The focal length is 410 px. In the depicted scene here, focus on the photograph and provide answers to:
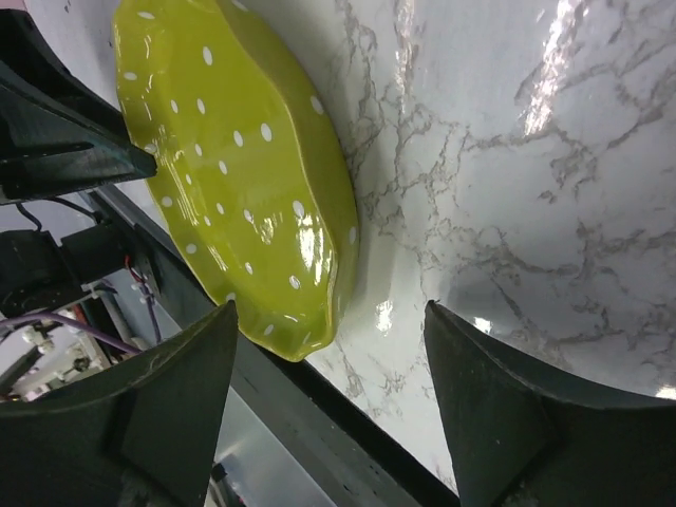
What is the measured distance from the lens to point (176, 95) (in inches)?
8.63

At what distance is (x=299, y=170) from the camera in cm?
17.1

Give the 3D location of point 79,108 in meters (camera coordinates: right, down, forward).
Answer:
(-0.166, -0.095, 0.265)

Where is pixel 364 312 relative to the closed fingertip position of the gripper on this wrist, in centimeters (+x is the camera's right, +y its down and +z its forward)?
(1.5, 0.6, 4.5)

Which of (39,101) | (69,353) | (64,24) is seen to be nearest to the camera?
(39,101)

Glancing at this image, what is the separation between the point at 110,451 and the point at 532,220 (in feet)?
0.36

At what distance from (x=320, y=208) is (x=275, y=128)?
52mm

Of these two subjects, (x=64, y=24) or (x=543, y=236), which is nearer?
(x=543, y=236)

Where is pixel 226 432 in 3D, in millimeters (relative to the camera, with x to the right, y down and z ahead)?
(-149, 243, 561)

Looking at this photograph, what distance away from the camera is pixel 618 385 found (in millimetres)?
114

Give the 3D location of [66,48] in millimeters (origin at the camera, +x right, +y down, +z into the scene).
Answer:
(-248, -189, 376)

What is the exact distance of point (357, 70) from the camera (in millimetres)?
135

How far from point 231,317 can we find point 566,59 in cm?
11.8

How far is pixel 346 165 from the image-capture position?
0.16m

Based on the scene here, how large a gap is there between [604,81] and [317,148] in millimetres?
83

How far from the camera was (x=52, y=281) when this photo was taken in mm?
442

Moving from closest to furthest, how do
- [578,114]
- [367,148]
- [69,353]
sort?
[578,114]
[367,148]
[69,353]

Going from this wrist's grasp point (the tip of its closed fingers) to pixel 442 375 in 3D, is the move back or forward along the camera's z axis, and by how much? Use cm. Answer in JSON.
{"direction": "back", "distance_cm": 2.2}

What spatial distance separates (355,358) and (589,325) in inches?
5.04

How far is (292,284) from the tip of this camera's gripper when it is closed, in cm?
7.3

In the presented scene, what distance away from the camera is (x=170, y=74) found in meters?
0.21

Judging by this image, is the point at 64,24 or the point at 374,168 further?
the point at 64,24

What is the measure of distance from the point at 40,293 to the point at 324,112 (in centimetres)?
43.2

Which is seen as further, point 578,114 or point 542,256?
point 542,256

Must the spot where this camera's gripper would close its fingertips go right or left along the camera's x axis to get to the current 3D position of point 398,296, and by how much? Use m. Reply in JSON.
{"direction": "right", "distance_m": 0.028}

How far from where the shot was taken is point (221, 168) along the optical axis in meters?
0.22

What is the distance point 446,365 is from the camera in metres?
0.12
